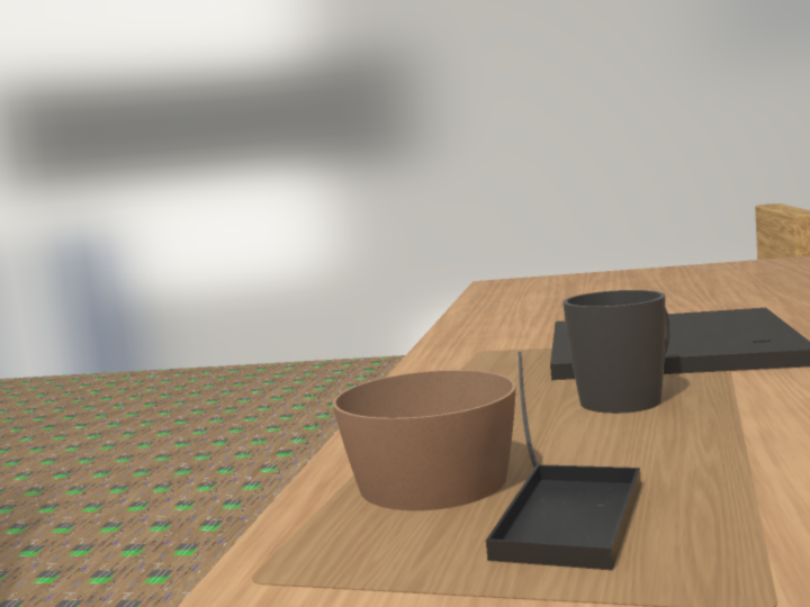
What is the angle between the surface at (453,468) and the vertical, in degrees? 11 degrees.
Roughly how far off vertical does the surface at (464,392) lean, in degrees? 9 degrees.
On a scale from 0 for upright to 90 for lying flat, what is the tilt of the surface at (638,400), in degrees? 7 degrees.
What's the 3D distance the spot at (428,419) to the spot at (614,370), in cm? 21 centimeters.
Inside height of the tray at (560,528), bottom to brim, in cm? 1 centimeter.
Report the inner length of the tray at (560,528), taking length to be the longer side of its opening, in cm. 10 centimeters.
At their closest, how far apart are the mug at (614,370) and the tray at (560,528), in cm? 14 centimeters.
